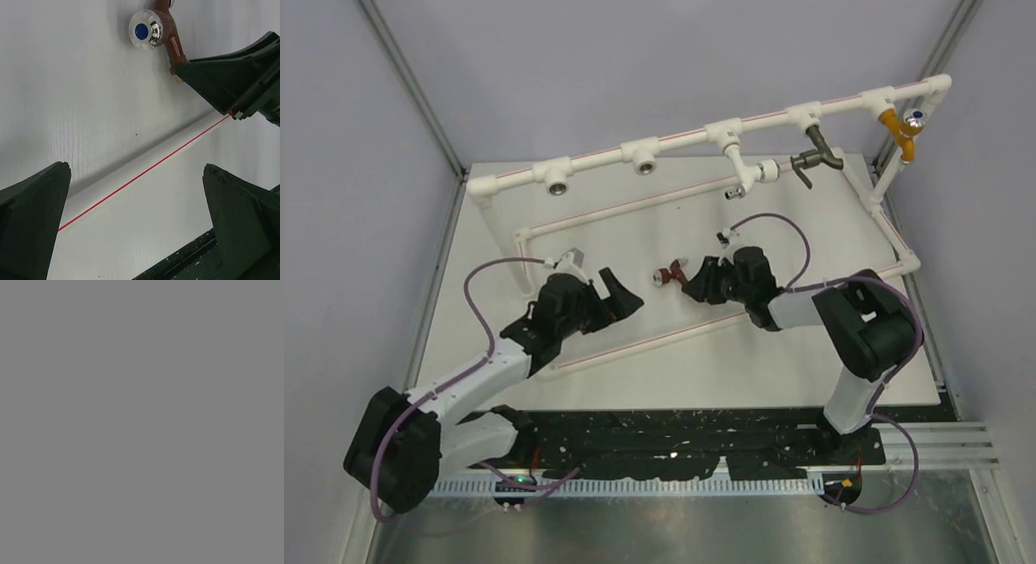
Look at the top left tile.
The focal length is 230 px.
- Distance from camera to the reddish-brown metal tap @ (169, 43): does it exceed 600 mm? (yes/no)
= No.
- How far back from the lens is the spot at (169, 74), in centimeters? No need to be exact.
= 31
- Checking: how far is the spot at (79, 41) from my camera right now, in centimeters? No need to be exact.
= 22
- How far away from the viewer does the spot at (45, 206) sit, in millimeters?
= 112
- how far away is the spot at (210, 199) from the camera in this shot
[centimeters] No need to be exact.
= 13
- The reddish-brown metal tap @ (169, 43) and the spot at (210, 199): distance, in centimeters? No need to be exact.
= 20
